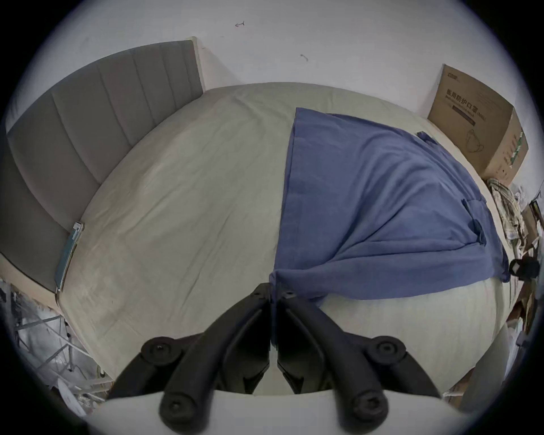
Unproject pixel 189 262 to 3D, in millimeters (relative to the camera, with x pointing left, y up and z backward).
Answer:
(91, -49, -159)

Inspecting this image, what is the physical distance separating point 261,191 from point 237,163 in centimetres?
7.7

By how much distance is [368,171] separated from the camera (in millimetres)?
232

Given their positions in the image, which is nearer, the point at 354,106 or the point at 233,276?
the point at 233,276

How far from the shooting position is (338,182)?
21.8 cm

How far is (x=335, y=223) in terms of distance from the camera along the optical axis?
0.180 m

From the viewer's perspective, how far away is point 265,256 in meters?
0.163

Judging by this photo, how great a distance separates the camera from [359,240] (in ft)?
0.547

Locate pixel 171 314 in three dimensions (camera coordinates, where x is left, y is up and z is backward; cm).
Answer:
(10.5, -10.0, -12.7)

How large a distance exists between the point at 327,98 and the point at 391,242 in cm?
59.2

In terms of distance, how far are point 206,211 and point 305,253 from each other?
13.2cm

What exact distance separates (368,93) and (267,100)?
69.8 cm

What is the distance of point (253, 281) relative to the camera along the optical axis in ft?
0.487

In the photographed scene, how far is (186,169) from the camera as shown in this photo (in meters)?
0.250

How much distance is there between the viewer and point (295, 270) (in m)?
0.150

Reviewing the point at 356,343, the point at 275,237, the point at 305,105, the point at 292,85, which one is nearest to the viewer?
the point at 356,343

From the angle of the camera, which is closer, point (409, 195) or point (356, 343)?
point (356, 343)

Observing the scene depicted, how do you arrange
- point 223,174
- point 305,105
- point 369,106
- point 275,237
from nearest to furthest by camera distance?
point 275,237 < point 223,174 < point 305,105 < point 369,106

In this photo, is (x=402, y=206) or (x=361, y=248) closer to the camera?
(x=361, y=248)

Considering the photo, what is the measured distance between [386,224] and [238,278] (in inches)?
7.43

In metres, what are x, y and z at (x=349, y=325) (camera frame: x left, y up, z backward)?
(-0.074, -0.102, -0.120)

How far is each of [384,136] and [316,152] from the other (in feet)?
0.760

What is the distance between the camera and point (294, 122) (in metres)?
0.333
